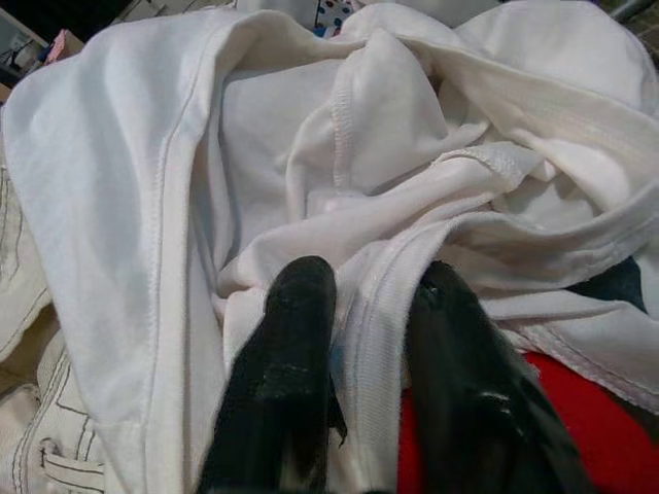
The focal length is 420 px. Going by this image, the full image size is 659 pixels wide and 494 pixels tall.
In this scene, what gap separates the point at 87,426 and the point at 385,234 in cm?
10.8

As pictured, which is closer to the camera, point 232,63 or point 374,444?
point 374,444

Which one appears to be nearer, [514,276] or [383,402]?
[383,402]

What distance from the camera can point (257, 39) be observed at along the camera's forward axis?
0.163 m

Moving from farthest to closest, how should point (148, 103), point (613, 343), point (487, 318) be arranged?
point (148, 103)
point (613, 343)
point (487, 318)

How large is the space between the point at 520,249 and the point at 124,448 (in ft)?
0.360

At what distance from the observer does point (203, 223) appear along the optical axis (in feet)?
0.441

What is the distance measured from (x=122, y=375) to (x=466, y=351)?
3.49 inches

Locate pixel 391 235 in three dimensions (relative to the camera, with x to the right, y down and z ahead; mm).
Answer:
(17, -3, 119)

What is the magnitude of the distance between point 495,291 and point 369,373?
0.054 meters

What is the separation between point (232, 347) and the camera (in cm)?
10.4

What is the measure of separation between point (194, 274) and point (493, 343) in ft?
0.281

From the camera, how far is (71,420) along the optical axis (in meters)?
0.137

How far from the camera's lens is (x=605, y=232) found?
0.113 metres

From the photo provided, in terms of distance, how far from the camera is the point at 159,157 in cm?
13.5

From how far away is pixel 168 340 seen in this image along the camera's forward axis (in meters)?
0.108

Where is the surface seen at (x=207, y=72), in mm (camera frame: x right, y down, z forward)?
(-45, -63, 150)

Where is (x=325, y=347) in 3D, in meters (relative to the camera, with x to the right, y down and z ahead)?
(-0.001, 0.016, 0.067)

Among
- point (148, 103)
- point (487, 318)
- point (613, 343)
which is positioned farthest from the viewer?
point (148, 103)

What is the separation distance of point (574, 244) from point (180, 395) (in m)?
0.108

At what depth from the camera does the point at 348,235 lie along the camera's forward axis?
12.0 cm

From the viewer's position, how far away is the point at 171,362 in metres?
0.105

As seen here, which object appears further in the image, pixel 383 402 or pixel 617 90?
pixel 617 90
